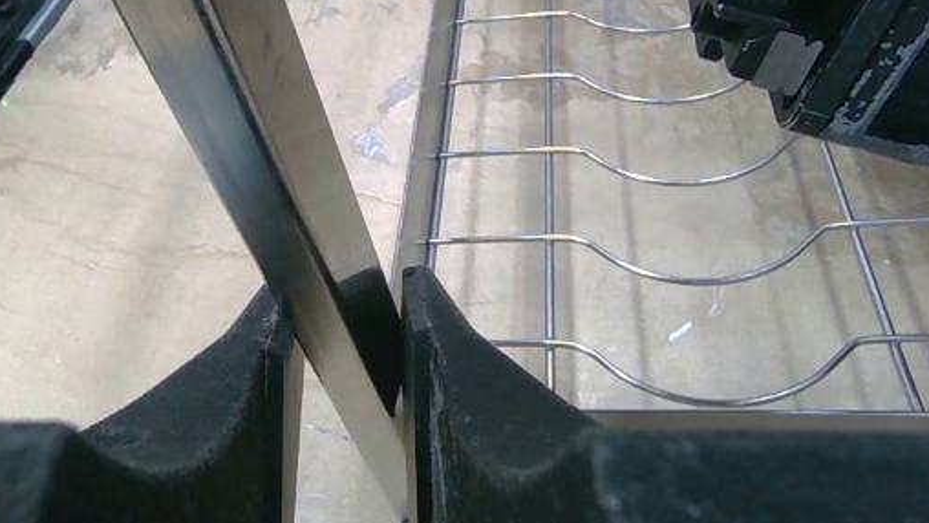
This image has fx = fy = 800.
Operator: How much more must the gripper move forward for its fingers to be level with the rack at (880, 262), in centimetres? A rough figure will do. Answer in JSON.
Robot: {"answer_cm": 6}
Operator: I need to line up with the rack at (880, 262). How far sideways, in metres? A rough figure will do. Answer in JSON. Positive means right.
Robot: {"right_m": 0.17}
